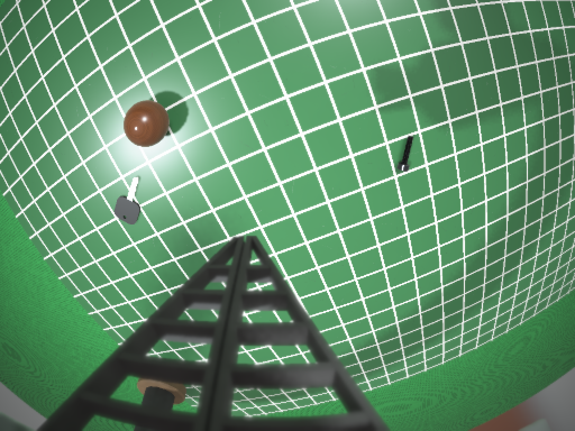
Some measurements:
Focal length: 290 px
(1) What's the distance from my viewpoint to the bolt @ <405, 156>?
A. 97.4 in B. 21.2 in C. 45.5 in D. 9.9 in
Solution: D. 9.9 in
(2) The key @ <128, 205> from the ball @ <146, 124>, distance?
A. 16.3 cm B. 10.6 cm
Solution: B. 10.6 cm
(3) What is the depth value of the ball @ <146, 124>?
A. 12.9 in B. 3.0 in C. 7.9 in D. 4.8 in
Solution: C. 7.9 in
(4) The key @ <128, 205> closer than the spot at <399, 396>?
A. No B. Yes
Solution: B. Yes
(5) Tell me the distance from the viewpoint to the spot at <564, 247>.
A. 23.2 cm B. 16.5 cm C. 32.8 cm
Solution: C. 32.8 cm
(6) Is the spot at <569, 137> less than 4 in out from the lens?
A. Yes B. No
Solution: B. No
